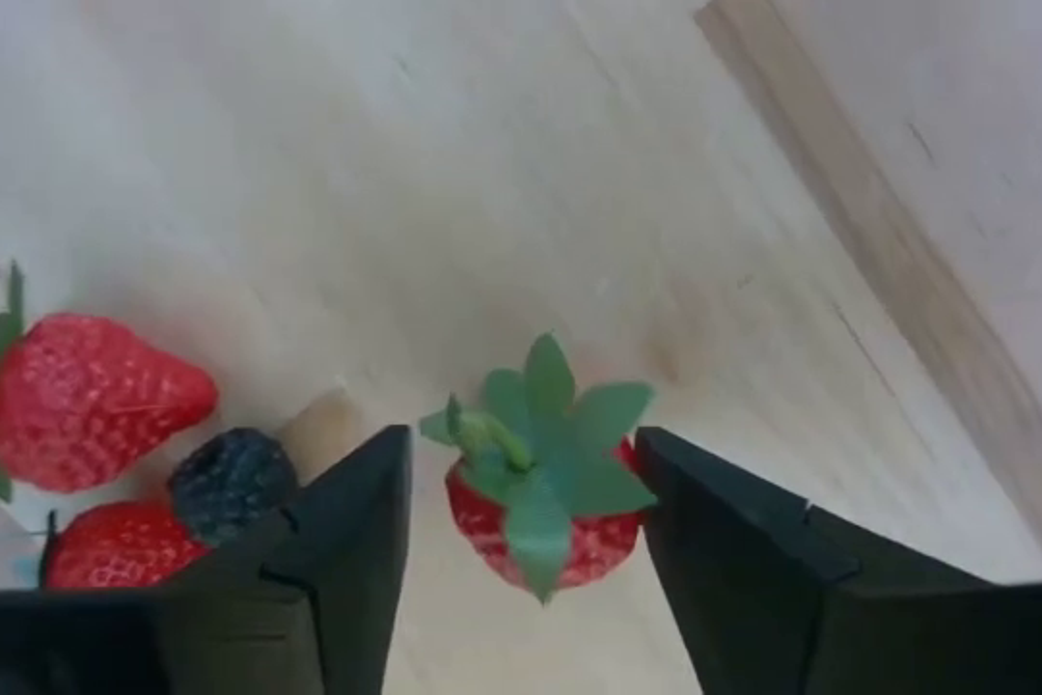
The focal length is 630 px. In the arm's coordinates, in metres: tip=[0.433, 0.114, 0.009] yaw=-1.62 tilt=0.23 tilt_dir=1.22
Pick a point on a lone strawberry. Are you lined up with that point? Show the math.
Lone strawberry: pixel (535, 504)
Spot straight below the gripper: (541, 455)
Error right in the image ≈ 0.001 m
Error up in the image ≈ -0.001 m
Image right, in the arm's axes = (cos(yaw), sin(yaw)) = (cos(-1.62), sin(-1.62)) = (-0.049, -0.999)
Image up, in the arm's axes = (-sin(yaw), cos(yaw)) = (0.999, -0.049)
Move = error right × image right + error up × image up = 0.001 × (-0.049, -0.999) + (-0.001) × (0.999, -0.049) = (-0.001, -0.001) m
Goal = tip + move = (0.433, 0.114) + (-0.001, -0.001) = (0.432, 0.113) m
Length of the move = √((-0.001)² + (-0.001)²) = 0.001 m
Lined up (within 0.02 m)? 0.001 < 0.02, so yes
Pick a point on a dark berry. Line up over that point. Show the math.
Dark berry: pixel (234, 483)
Spot straight below the gripper: (541, 455)
Error right in the image ≈ -0.055 m
Error up in the image ≈ -0.008 m
Image right, in the arm's axes = (cos(yaw), sin(yaw)) = (cos(-1.62), sin(-1.62)) = (-0.049, -0.999)
Image up, in the arm's axes = (-sin(yaw), cos(yaw)) = (0.999, -0.049)
Move = error right × image right + error up × image up = -0.055 × (-0.049, -0.999) + (-0.008) × (0.999, -0.049) = (-0.005, 0.055) m
Goal = tip + move = (0.433, 0.114) + (-0.005, 0.055) = (0.428, 0.169) m
Length of the move = √((-0.005)² + 0.055²) = 0.055 m
Lined up before the move (within 0.02 m)? 0.055 ≥ 0.02, so no
